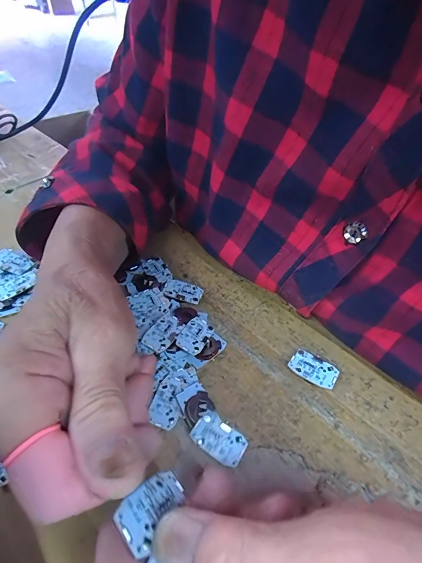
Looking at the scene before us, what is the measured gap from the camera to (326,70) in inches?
6.39

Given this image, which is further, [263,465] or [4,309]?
[4,309]

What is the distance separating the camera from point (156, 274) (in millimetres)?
276

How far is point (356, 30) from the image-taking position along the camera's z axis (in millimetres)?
146

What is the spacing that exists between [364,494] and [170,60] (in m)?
0.282

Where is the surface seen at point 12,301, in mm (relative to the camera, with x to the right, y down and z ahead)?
(-149, 15, 251)

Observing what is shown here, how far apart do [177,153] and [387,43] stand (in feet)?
0.549

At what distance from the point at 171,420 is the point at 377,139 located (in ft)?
0.605

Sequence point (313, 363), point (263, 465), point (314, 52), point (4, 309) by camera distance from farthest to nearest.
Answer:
point (4, 309) > point (313, 363) > point (263, 465) > point (314, 52)

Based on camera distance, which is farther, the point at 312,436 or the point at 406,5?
the point at 312,436

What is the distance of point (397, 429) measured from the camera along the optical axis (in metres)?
0.196

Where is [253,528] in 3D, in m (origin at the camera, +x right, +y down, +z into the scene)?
(0.012, 0.069, 0.093)

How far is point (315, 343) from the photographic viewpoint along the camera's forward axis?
23.6 cm

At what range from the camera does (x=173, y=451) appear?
187 mm

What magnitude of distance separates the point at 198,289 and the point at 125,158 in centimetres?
12.6

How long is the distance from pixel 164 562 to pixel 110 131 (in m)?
0.303

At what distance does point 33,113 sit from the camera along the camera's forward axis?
6.633 ft

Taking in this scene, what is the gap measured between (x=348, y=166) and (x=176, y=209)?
7.26 inches

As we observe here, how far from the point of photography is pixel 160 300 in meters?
0.254

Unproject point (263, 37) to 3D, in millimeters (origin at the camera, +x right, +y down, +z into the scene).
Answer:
(29, -131, 180)

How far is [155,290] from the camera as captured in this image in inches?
10.24

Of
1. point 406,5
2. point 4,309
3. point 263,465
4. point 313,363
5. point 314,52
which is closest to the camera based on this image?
point 406,5

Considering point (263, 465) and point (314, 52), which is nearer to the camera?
point (314, 52)
